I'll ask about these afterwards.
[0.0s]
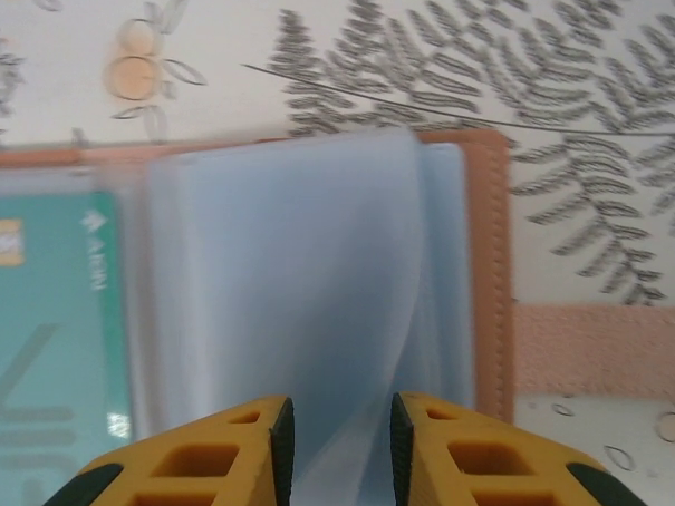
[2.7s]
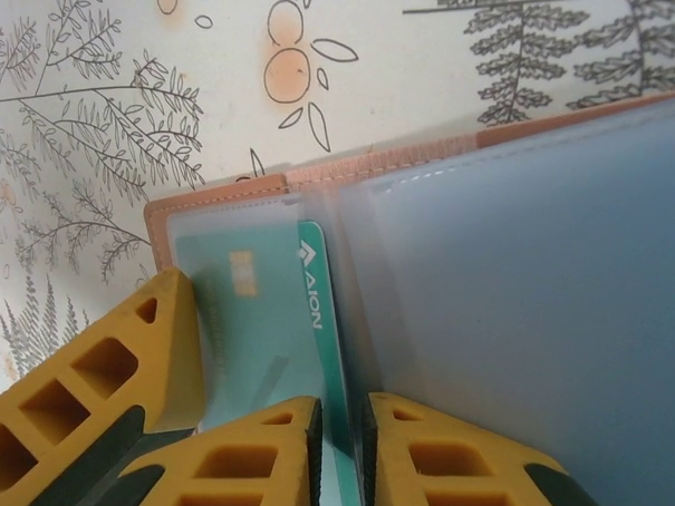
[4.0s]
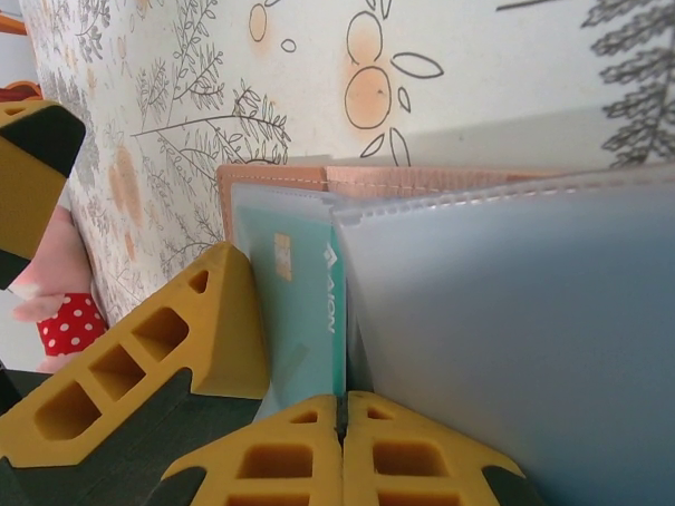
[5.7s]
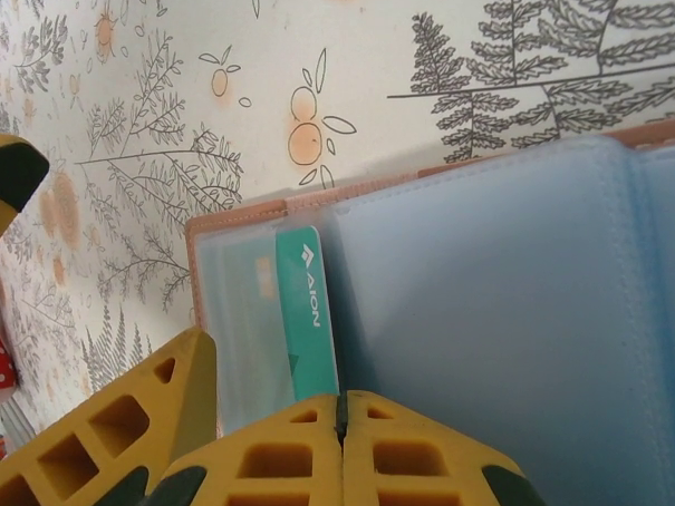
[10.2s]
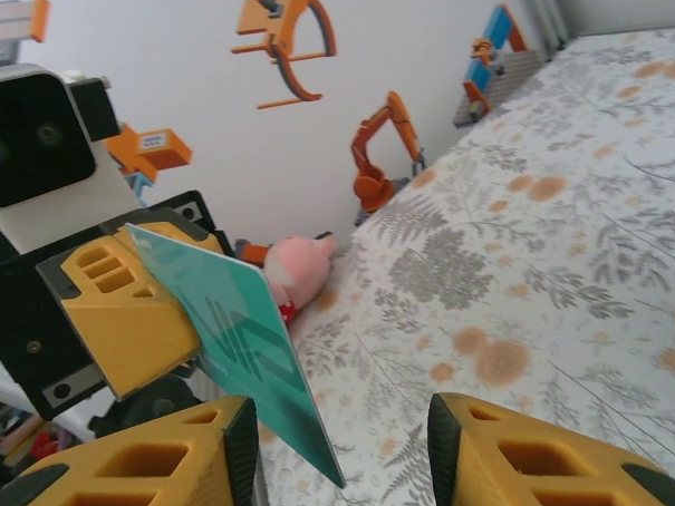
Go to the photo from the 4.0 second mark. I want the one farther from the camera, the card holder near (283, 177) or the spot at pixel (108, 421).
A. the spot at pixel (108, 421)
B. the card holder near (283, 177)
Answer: B
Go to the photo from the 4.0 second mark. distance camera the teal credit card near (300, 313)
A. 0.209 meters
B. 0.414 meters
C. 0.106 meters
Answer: C
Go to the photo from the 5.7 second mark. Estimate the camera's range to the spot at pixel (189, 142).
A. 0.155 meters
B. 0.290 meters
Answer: A
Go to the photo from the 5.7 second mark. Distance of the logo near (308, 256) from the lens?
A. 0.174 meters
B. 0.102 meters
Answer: B
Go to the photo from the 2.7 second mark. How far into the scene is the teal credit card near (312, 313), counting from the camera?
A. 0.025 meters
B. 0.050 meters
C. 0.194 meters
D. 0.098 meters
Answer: D
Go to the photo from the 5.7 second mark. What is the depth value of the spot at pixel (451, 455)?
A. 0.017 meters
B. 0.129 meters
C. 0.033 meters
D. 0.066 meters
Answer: D
